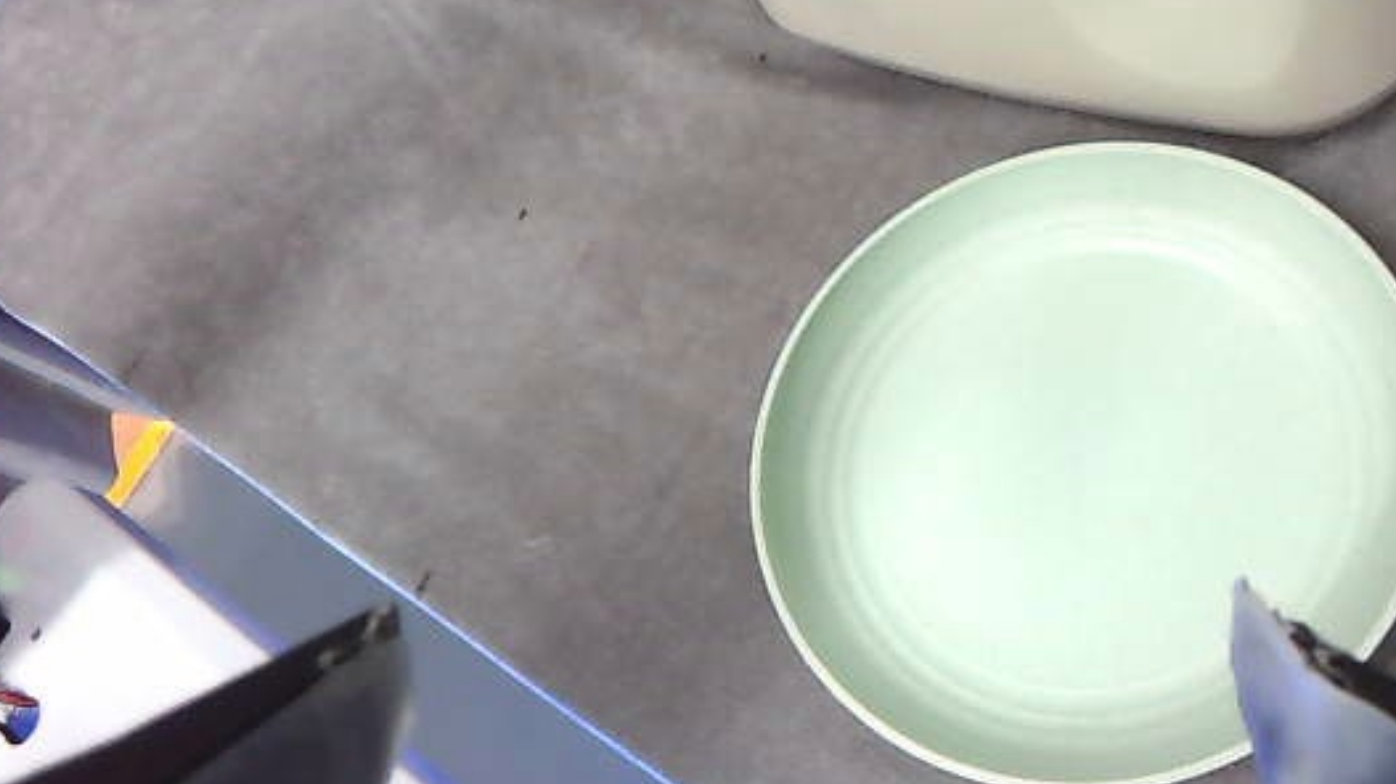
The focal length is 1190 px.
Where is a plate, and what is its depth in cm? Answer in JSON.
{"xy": [1103, 464], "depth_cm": 36.4}
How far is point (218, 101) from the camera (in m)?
0.610
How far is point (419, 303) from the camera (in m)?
0.502
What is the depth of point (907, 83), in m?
0.450
